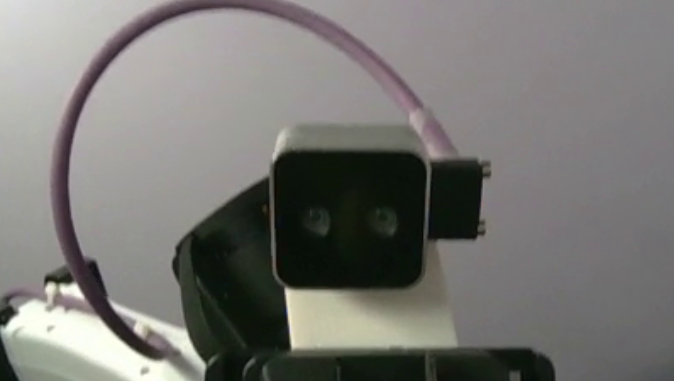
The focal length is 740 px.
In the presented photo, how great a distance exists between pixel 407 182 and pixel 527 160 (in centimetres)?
65.5

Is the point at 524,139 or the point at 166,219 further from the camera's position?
the point at 524,139

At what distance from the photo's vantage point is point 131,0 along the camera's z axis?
0.721 meters

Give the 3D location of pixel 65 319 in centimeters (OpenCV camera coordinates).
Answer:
(-16.2, 7.7, 43.7)

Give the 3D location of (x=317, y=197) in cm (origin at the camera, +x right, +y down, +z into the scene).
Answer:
(-0.5, 0.2, 19.9)

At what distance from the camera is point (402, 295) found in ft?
0.719

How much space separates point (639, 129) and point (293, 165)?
74.7cm

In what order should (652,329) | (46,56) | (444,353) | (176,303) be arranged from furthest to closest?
(652,329) → (176,303) → (46,56) → (444,353)

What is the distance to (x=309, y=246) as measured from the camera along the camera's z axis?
8.04 inches

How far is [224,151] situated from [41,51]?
0.652ft

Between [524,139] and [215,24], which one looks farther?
[524,139]

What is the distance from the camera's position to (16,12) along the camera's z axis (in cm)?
70.3

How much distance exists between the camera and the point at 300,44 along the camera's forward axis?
756mm

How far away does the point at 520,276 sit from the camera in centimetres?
83.9

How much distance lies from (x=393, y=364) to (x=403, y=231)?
36 millimetres

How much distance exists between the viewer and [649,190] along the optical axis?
857mm

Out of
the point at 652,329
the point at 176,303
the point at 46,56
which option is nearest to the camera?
the point at 46,56

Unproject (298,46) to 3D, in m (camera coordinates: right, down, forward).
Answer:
(-0.039, -0.147, 0.756)

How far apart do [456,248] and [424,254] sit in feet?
2.046

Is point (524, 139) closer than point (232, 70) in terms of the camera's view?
No

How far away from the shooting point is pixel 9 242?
72.8 cm

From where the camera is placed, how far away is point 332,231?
0.203 meters

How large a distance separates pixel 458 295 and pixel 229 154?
0.300 meters
